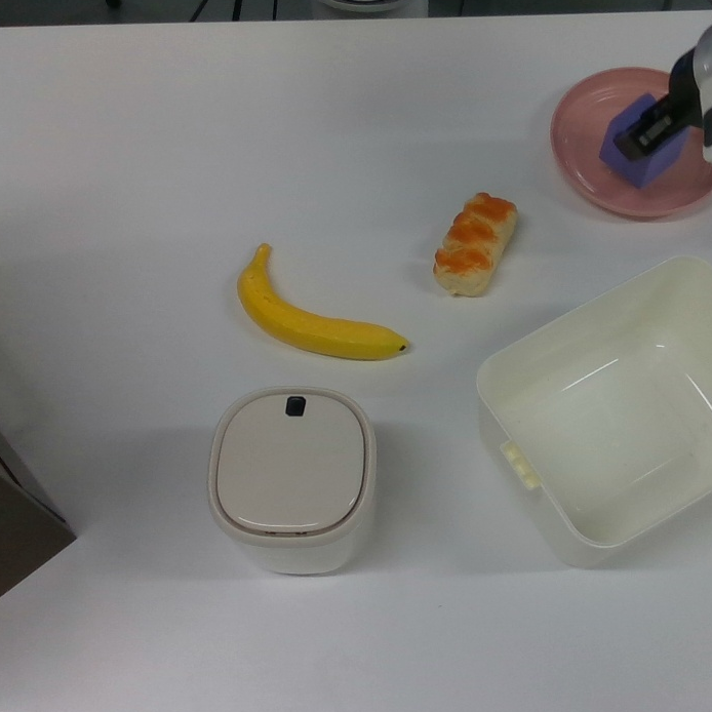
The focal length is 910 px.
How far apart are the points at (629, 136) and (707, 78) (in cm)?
11.0
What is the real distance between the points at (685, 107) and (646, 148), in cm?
5.4
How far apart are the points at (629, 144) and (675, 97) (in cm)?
6.7
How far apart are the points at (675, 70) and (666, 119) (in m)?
0.05
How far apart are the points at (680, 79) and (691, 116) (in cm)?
3.4
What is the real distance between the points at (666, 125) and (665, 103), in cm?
2.7
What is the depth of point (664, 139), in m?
0.88
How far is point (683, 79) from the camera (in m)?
0.79
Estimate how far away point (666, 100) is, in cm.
84.8
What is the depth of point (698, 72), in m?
0.76
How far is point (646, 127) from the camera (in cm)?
88.0
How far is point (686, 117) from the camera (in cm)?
81.4
